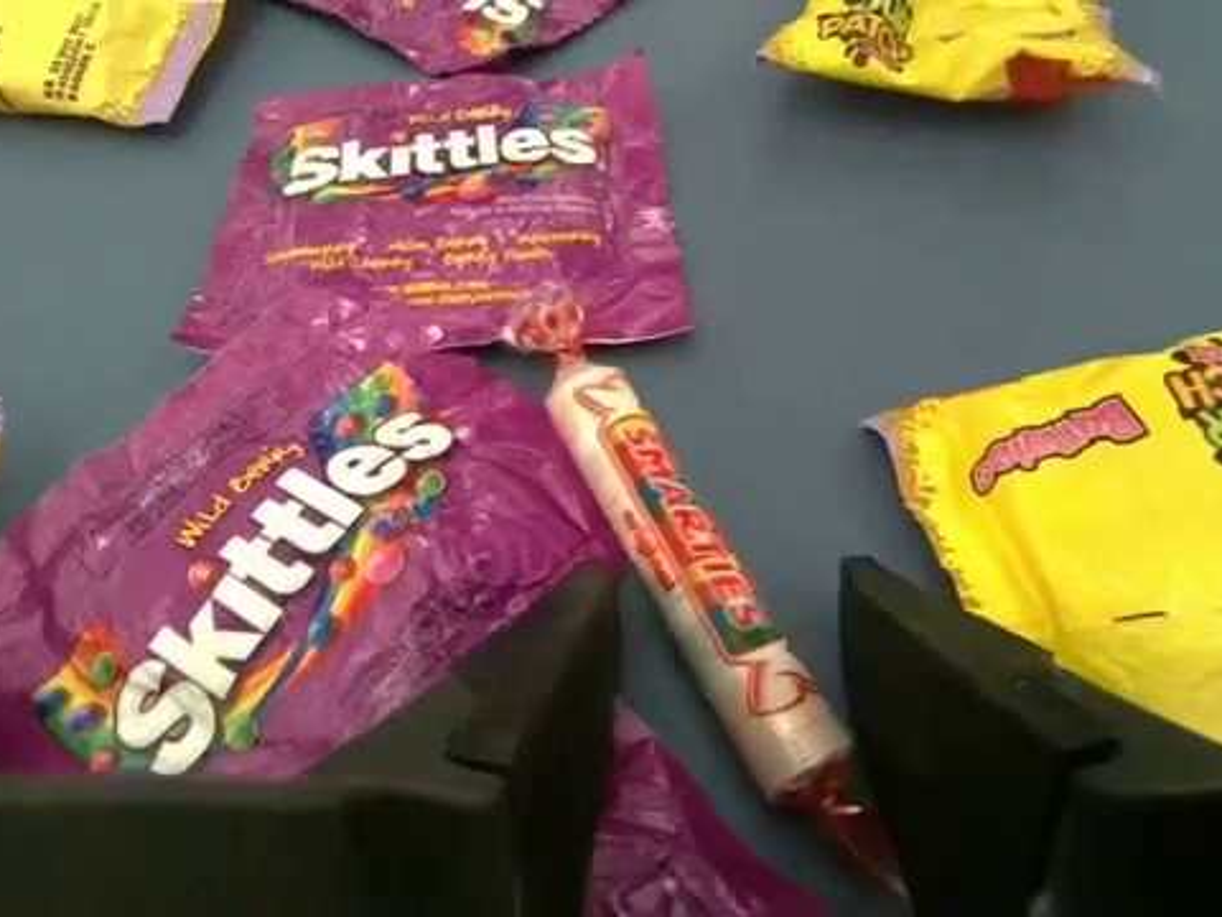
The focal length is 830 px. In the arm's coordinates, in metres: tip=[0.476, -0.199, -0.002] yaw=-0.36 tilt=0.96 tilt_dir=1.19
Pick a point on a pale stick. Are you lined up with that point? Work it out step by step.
Pale stick: pixel (686, 574)
Going straight down, the gripper lands at: (715, 610)
Gap right in the image ≈ -0.005 m
Gap up in the image ≈ 0.001 m
Image right, in the arm's axes = (cos(yaw), sin(yaw)) = (cos(-0.36), sin(-0.36)) = (0.936, -0.352)
Image up, in the arm's axes = (-sin(yaw), cos(yaw)) = (0.352, 0.936)
Move = gap right * image right + gap up * image up = -0.005 * (0.936, -0.352) + 0.001 * (0.352, 0.936) = (-0.004, 0.003) m
New position = tip + move = (0.476, -0.199) + (-0.004, 0.003) = (0.472, -0.196) m
Distance to move = sqrt((-0.004)^2 + 0.003^2) = 0.005 m
Lined up (within 0.02 m)? 0.005 < 0.02, so yes
